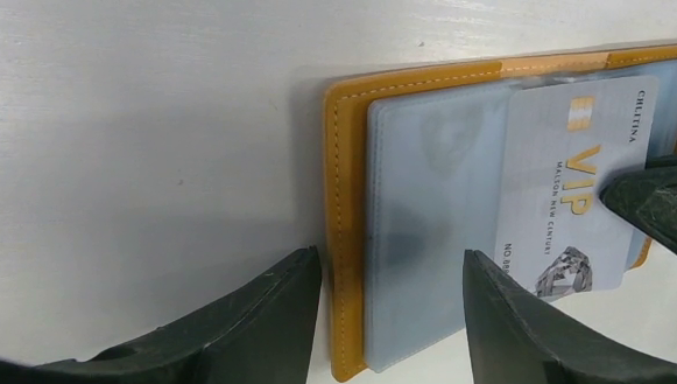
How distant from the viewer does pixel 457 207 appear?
15.4cm

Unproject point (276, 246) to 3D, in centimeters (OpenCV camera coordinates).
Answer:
(-1.7, 1.6, 14.8)

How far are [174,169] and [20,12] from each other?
0.042 meters

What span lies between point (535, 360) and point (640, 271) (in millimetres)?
210

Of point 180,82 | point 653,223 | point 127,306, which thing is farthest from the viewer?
point 653,223

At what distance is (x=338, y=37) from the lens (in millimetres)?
127

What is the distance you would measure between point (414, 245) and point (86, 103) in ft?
0.306

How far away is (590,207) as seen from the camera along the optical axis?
0.176 m

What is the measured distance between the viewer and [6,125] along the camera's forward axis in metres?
0.111

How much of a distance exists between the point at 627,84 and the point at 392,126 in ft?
0.289

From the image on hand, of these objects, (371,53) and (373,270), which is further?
(373,270)

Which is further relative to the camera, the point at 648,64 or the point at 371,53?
the point at 648,64

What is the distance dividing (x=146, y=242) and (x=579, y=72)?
5.47 inches

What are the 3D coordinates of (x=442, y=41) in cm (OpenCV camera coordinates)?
(2.9, -4.1, 13.7)

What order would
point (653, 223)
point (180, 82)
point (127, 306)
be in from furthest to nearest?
point (653, 223) > point (127, 306) > point (180, 82)

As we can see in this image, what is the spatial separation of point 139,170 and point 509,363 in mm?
93

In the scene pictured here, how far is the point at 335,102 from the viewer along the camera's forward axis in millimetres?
130

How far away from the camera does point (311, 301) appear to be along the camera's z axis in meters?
0.139

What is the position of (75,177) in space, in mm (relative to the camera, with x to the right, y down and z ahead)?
(-58, -3, 120)

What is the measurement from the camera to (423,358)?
19.8cm

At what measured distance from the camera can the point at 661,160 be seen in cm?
17.0

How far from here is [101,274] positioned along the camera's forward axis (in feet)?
0.436

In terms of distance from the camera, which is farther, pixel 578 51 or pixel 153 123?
pixel 578 51
